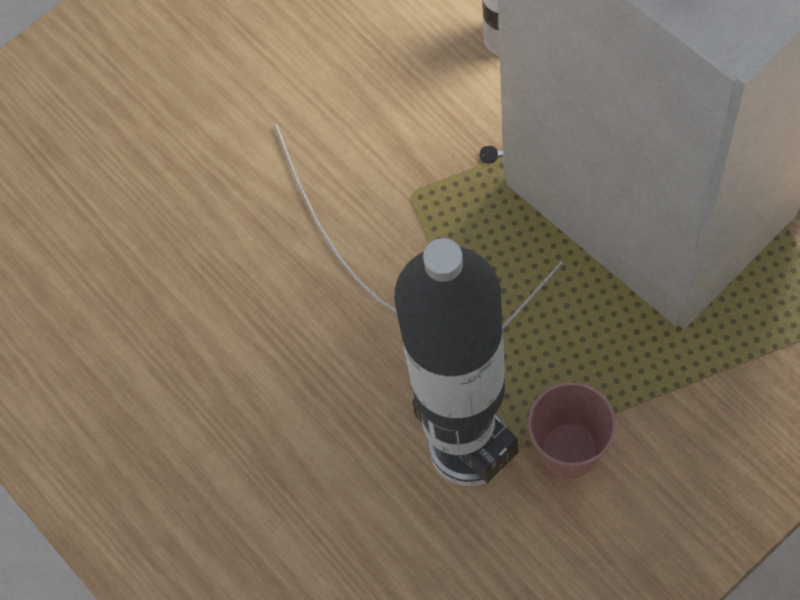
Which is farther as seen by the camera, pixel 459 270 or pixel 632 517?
pixel 632 517

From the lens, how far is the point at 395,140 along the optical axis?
6.065 feet

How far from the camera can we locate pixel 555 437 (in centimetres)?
169.2

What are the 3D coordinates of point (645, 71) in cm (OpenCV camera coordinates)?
(20.8, -19.3, 134.6)

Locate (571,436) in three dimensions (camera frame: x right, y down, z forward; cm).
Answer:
(18.2, 14.5, 169.1)

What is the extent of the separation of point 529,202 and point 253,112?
34.7 cm

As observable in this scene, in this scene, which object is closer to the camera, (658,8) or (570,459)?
(658,8)

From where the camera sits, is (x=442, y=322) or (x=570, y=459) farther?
(x=570, y=459)

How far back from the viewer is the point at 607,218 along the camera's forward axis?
1.655m

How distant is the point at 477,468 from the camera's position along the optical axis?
162.9 cm

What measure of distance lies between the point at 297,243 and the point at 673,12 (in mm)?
654

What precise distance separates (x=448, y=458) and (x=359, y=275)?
25.0 centimetres

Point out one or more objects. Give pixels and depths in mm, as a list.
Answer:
- key (489, 154): 1826 mm

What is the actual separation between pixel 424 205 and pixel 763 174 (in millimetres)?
439

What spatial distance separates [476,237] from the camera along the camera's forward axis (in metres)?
1.791

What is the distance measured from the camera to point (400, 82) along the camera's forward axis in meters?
1.878

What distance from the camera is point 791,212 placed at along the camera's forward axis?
1740mm

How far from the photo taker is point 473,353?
1.322m
